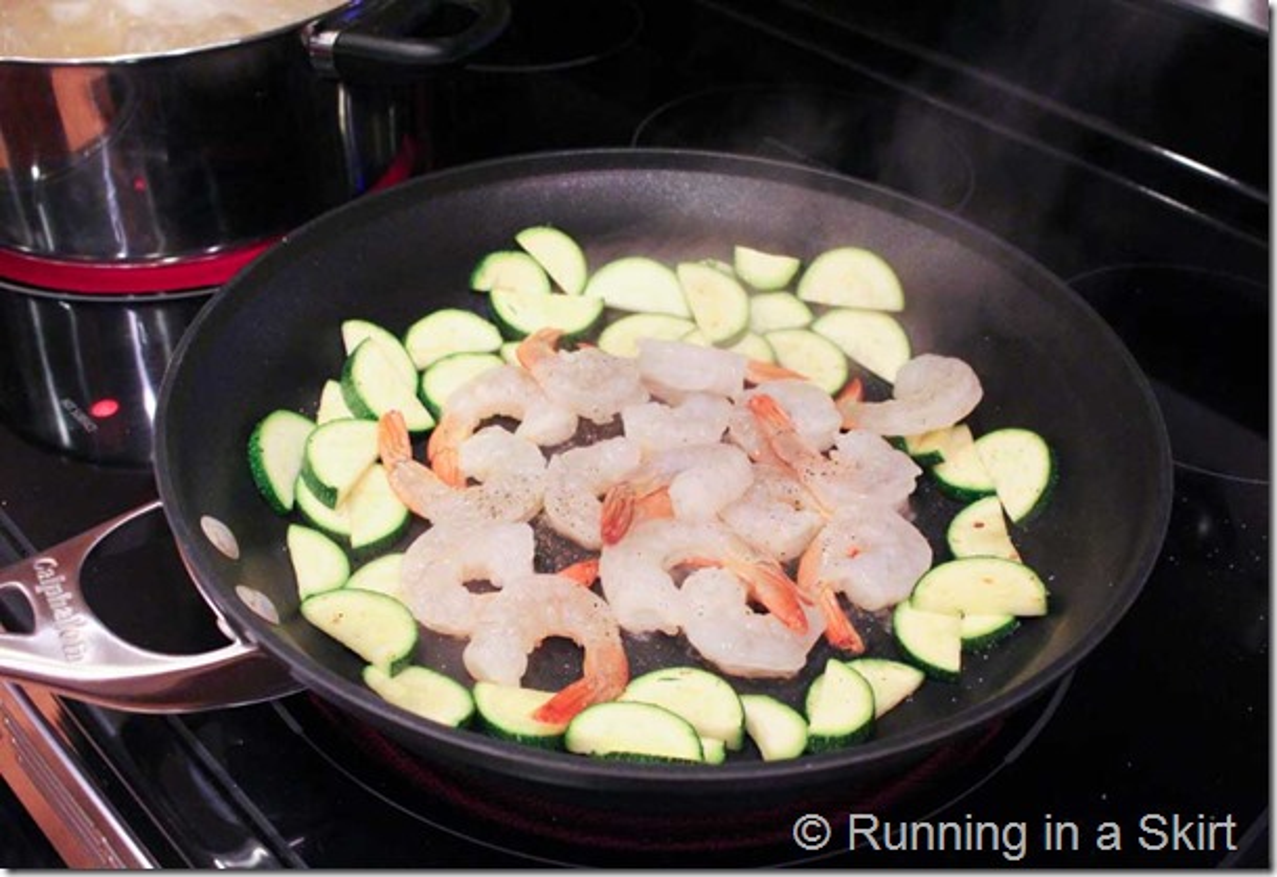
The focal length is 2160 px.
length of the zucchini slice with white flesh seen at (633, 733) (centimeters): 3.6
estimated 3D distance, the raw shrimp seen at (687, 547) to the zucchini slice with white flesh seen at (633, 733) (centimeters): 7.7
